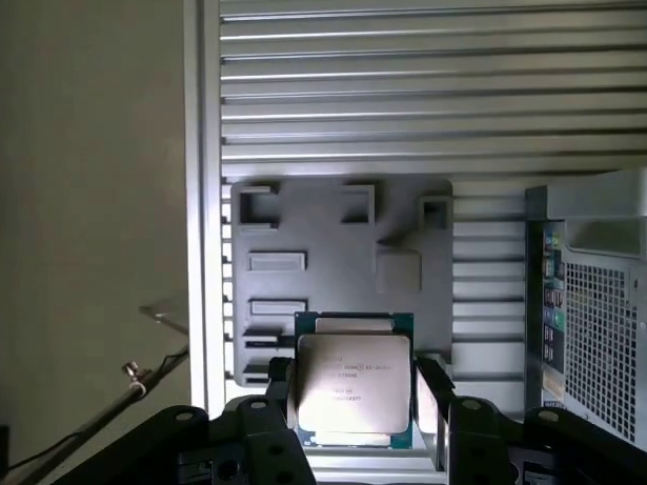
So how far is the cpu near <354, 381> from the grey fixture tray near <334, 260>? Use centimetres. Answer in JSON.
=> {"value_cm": 26.6}
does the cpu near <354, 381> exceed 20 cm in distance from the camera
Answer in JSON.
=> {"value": false}
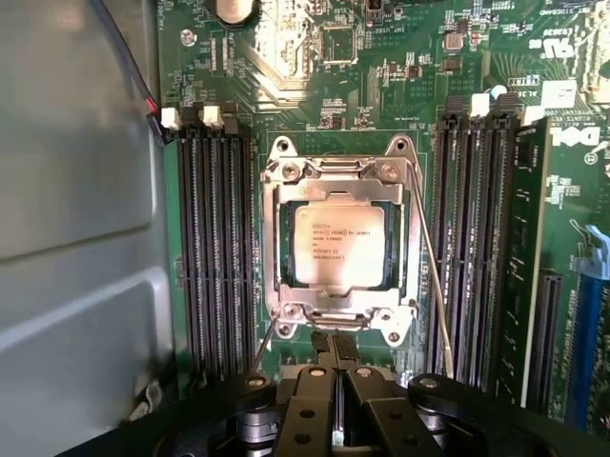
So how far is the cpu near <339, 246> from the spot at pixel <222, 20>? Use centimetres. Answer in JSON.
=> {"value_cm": 11.9}
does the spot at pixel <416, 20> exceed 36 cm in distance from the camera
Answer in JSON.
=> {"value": false}
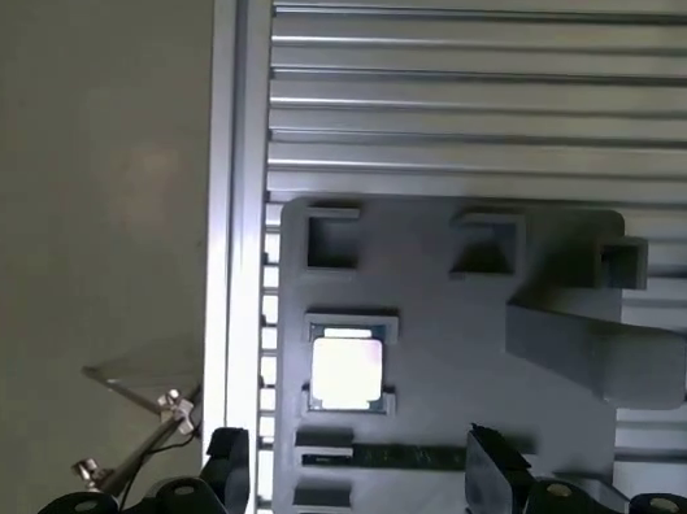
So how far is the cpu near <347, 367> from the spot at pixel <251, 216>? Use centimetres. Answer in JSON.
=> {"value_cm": 11.4}
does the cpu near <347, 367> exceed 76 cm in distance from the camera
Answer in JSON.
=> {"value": false}
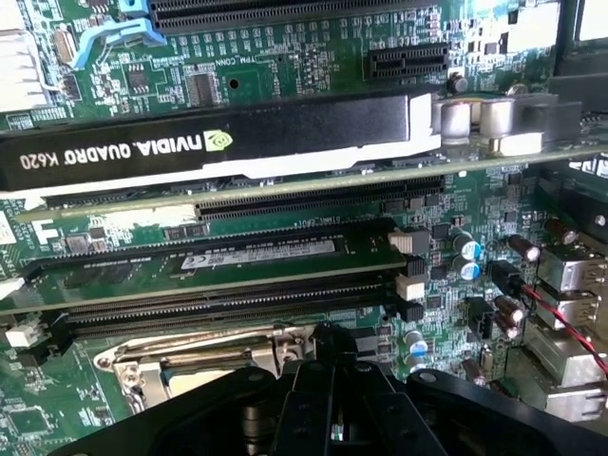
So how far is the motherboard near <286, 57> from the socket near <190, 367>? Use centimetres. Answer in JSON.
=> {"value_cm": 13.1}
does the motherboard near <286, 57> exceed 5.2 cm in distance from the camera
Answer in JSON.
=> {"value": true}
